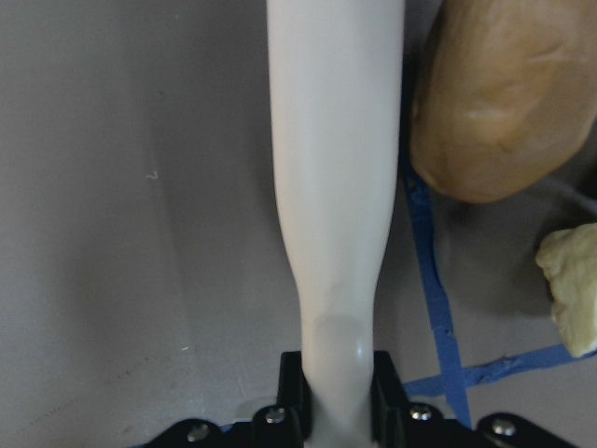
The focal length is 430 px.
1. Give the depth of pixel (509,281) relative to the camera. Give it in millimetres. Answer in a sentence.
It's 195 mm away.
2. Give the depth of pixel (281,69) relative to the camera. Give it in millimetres. Answer in a sentence.
It's 127 mm away.
3. Give the depth of pixel (533,414) relative to the camera. Give it in millimetres. Answer in a sentence.
It's 202 mm away.
4. Give the depth of pixel (567,321) relative to the camera. Give it in millimetres. Answer in a sentence.
It's 170 mm away.
5. Give the depth of pixel (325,253) relative to the camera. Give it in millimetres. Answer in a sentence.
It's 133 mm away.
